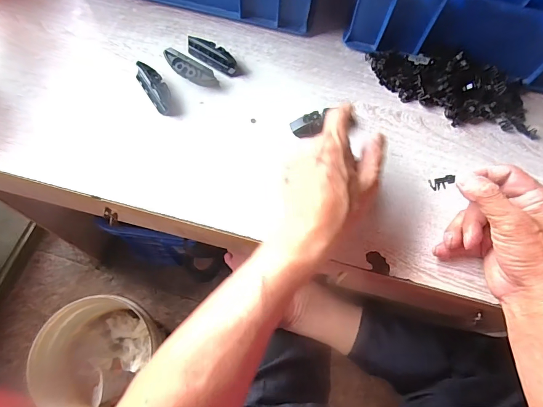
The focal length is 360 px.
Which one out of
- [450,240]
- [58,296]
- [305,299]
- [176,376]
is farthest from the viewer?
[58,296]

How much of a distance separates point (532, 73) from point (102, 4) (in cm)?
54.9

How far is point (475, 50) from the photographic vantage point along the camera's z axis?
17.06 inches

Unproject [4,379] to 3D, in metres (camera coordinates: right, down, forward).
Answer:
(-0.766, 0.504, 1.034)

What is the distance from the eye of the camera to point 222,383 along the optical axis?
281 millimetres

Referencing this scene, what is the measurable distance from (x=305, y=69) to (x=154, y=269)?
825 mm

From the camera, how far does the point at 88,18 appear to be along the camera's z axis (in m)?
0.465

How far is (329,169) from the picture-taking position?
30.7cm

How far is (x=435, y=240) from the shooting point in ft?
1.228

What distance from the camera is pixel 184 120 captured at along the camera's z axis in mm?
420

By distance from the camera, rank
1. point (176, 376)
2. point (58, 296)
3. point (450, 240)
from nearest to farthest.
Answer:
1. point (176, 376)
2. point (450, 240)
3. point (58, 296)

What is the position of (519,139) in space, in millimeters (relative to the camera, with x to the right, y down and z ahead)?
(297, -77, 431)

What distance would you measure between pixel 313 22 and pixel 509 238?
37.0cm

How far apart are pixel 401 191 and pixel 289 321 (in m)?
0.246

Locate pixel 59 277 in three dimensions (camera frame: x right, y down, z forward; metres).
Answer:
(-0.650, 0.228, 1.105)

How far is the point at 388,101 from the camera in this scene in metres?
0.443

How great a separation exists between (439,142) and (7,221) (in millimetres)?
1251

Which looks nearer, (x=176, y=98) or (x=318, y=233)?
(x=318, y=233)

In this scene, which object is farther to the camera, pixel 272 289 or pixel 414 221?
pixel 414 221

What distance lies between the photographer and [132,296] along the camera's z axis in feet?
3.561

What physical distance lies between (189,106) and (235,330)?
0.865 feet

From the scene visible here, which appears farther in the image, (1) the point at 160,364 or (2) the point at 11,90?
(2) the point at 11,90

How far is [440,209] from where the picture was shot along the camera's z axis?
38.9 cm
